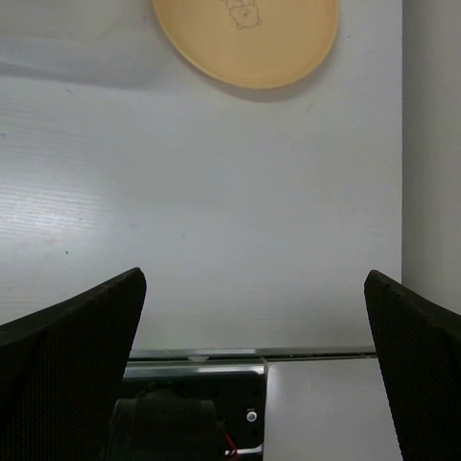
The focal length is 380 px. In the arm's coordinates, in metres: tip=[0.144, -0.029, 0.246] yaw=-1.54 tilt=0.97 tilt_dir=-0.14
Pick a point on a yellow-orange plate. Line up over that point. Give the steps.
Yellow-orange plate: at (251, 43)
Going straight down, the gripper lands at: (207, 264)
Error right in the image ≈ 0.041 m
Error up in the image ≈ 0.237 m
Image right, in the arm's axes = (cos(yaw), sin(yaw)) = (cos(-1.54), sin(-1.54)) = (0.031, -1.000)
Image up, in the arm's axes = (-sin(yaw), cos(yaw)) = (1.000, 0.031)
Move = error right · image right + error up · image up = 0.041 · (0.031, -1.000) + 0.237 · (1.000, 0.031) = (0.238, -0.034) m
New position = tip + move = (0.144, -0.029) + (0.238, -0.034) = (0.382, -0.063) m
Distance to move = √(0.238² + (-0.034)²) = 0.240 m
Lined up before moving (within 0.02 m)? 0.240 ≥ 0.02, so no
